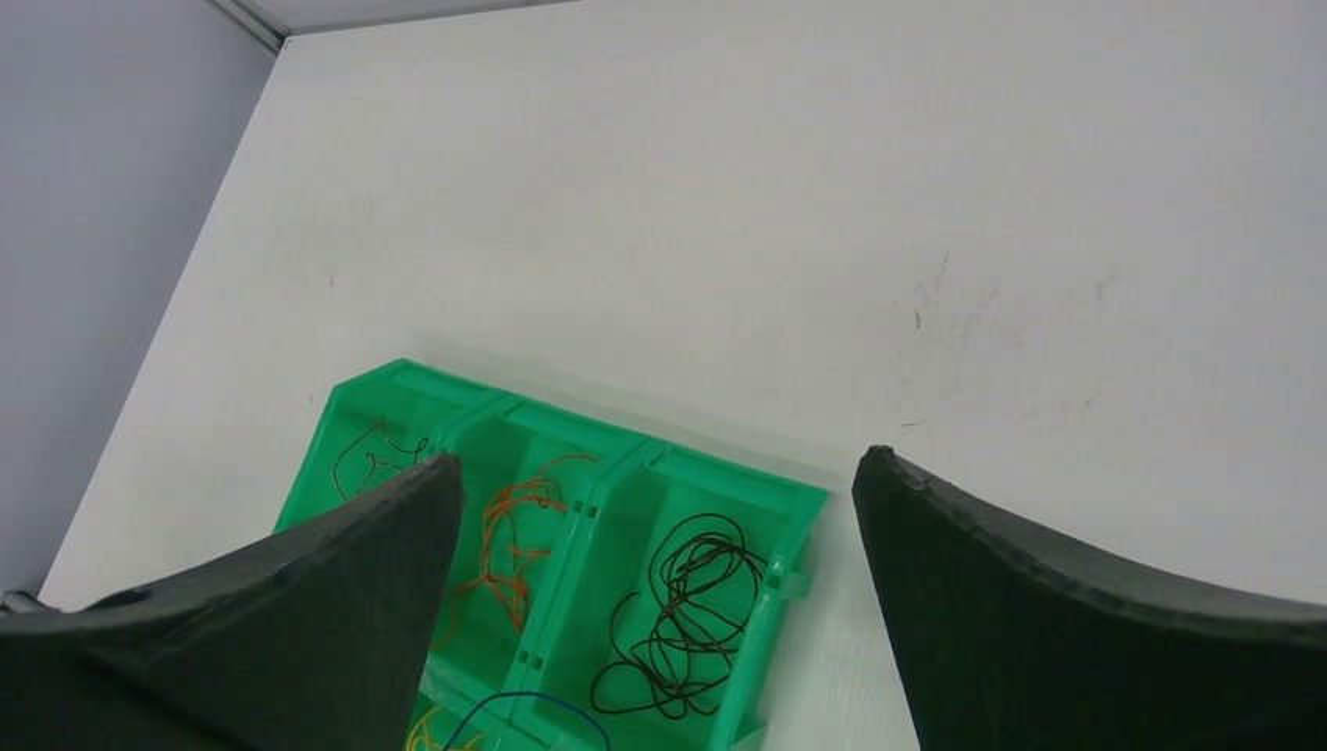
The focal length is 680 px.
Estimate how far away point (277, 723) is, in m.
0.078
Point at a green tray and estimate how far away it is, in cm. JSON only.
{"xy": [642, 484], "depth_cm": 42.3}
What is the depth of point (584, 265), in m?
0.546
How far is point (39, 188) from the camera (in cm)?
68.8
